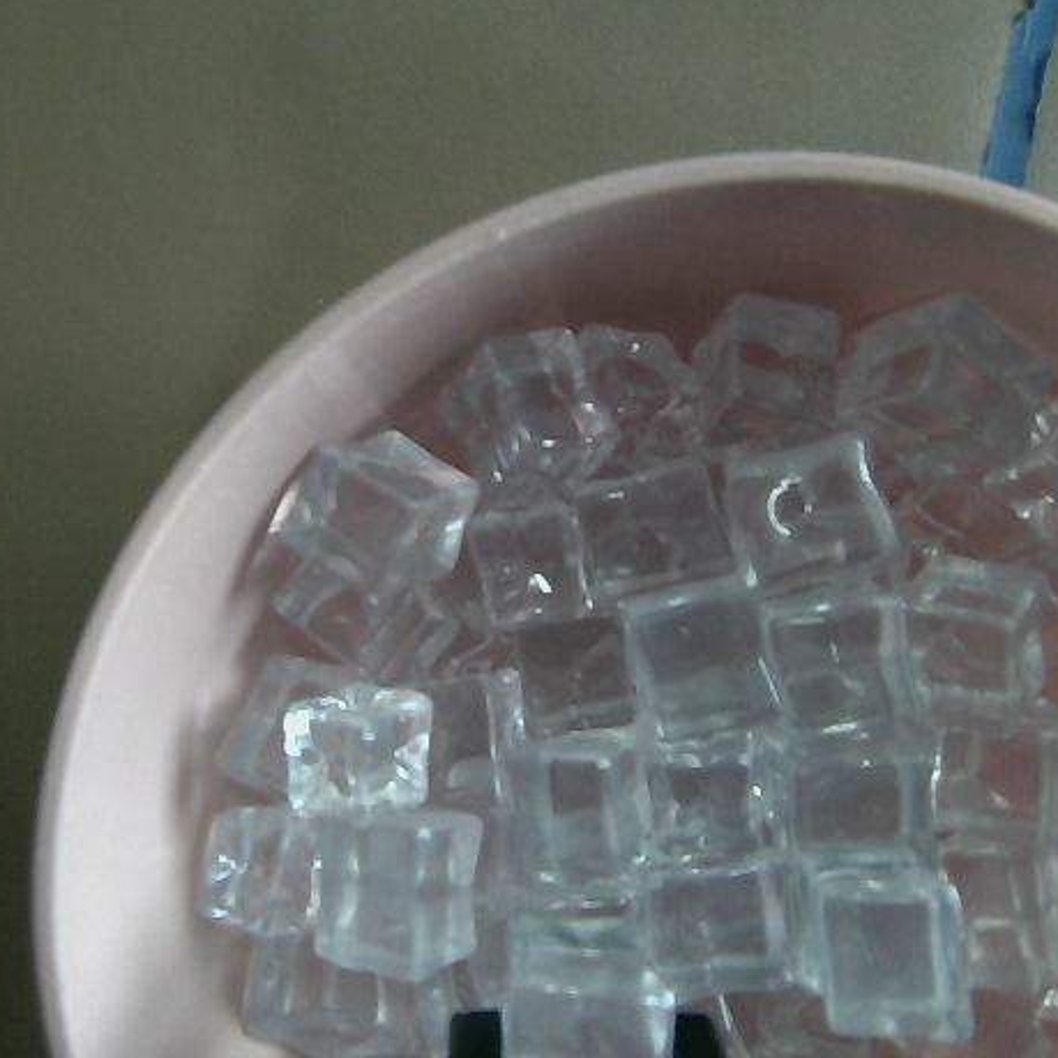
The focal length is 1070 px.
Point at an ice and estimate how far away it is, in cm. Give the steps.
Location: (393, 920)
Edges: (398, 812), (398, 978)
Apparent size = 978 - 812 = 166 px
True size: about 2.7 cm
Distance = focal length * true size / apparent size = 1070 * 2.7 / 166 = 17.4 cm
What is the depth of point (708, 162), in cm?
13.7
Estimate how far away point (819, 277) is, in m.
0.173
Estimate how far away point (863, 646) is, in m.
0.181
